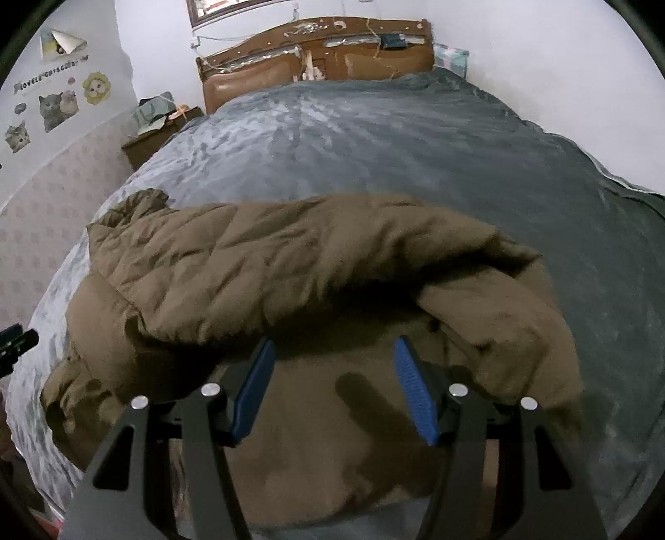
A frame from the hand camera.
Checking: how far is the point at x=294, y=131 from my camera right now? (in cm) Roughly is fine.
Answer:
Around 80 cm.
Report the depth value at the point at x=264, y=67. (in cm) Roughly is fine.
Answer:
Around 143 cm.
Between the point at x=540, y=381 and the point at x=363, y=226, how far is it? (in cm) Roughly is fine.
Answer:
Around 16 cm.
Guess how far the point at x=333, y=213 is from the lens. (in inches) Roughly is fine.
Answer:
Around 8 in.
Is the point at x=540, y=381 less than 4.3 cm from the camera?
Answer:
No.
